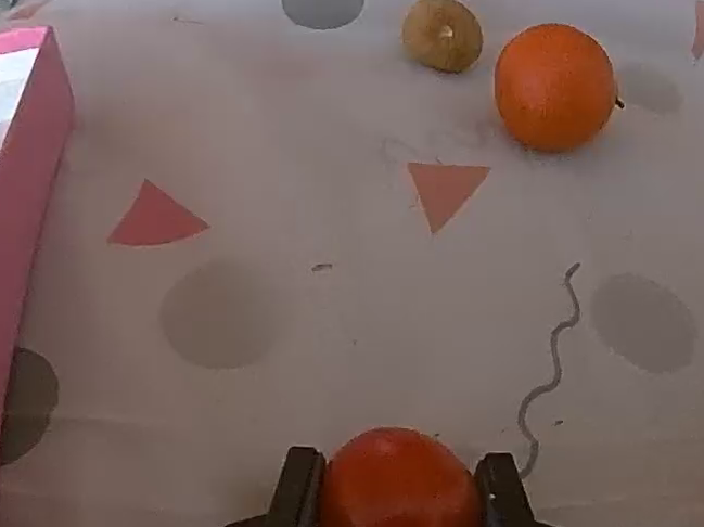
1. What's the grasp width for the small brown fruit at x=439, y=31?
about 2.8 centimeters
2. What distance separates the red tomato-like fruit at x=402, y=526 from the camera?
about 10.0 centimeters
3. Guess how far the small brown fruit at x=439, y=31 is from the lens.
about 21.3 centimeters
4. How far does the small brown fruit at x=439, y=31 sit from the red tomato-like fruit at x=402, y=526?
about 16.9 centimeters
